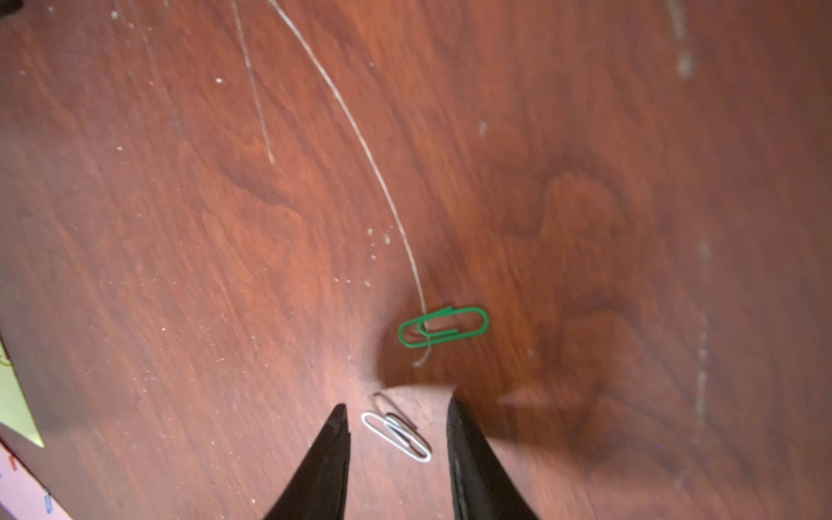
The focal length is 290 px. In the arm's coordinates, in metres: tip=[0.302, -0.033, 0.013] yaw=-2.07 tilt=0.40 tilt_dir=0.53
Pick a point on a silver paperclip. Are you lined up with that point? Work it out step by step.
Silver paperclip: pixel (395, 434)
Where the gripper would land: (409, 407)
Gap right in the picture ≈ -0.006 m
Gap up in the picture ≈ -0.012 m
Picture right, in the arm's axes = (cos(yaw), sin(yaw)) = (cos(-2.07), sin(-2.07)) = (-0.479, -0.878)
Picture up, in the arm's axes = (-sin(yaw), cos(yaw)) = (0.878, -0.479)
Move = gap right × picture right + gap up × picture up = -0.006 × (-0.479, -0.878) + (-0.012) × (0.878, -0.479) = (-0.008, 0.011) m
Target = tip + move = (0.302, -0.033) + (-0.008, 0.011) = (0.294, -0.022) m
Distance to move = √((-0.008)² + 0.011²) = 0.014 m
Lined up (within 0.02 m)? 0.014 < 0.02, so yes
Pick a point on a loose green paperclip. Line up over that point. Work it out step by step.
Loose green paperclip: pixel (443, 326)
Where the gripper would land: (409, 407)
Gap right in the picture ≈ 0.010 m
Gap up in the picture ≈ 0.032 m
Picture right, in the arm's axes = (cos(yaw), sin(yaw)) = (cos(-2.07), sin(-2.07)) = (-0.479, -0.878)
Picture up, in the arm's axes = (-sin(yaw), cos(yaw)) = (0.878, -0.479)
Move = gap right × picture right + gap up × picture up = 0.010 × (-0.479, -0.878) + 0.032 × (0.878, -0.479) = (0.023, -0.024) m
Target = tip + move = (0.302, -0.033) + (0.023, -0.024) = (0.325, -0.057) m
Distance to move = √(0.023² + (-0.024)²) = 0.033 m
Already lined up (within 0.02 m)? 0.033 ≥ 0.02, so no
